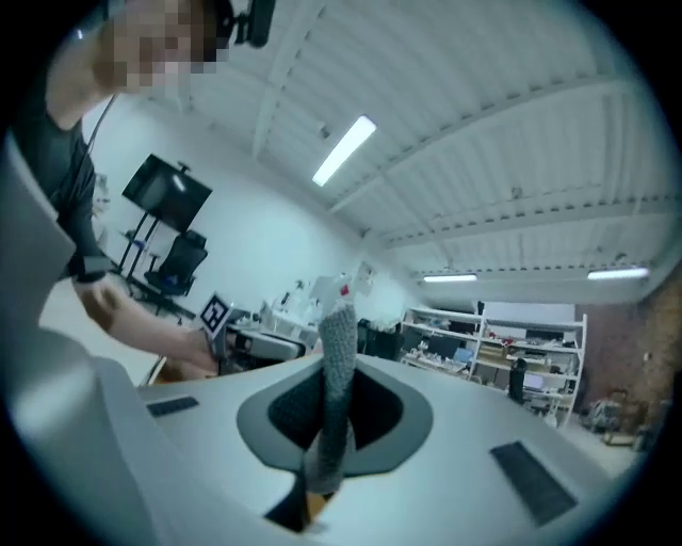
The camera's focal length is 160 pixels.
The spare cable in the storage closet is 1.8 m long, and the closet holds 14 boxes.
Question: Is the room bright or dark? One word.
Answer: Bright

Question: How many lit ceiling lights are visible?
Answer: There are three lit ceiling lights.

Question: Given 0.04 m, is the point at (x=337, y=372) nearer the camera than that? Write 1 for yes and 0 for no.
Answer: 0

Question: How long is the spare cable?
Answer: 1.8 m long

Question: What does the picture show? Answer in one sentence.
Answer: A fisheye view of a white-walled workshop, with a gripper in the foreground, a person in dark clothing on the left and shelves in the background.

